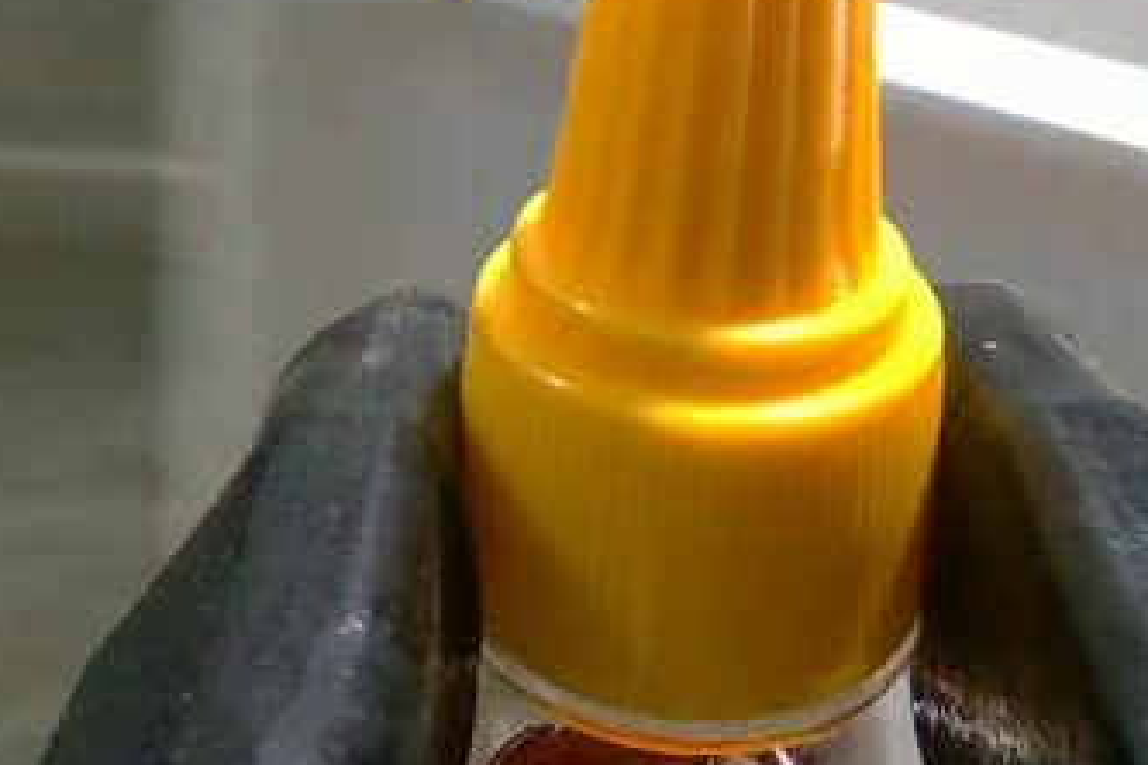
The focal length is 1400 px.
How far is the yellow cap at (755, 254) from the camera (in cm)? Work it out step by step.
Physical size ≈ 2.2 cm
Opposite edges: (510, 239), (909, 264)
Size in the image = √((909 − 510)² + (264 − 239)²) = 400 px
Depth = focal length × physical size / size in the image = 1400 × 2.2 / 400 = 7.7 cm
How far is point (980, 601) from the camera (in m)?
0.08
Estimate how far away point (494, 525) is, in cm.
7.9
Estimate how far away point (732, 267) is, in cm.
7.0
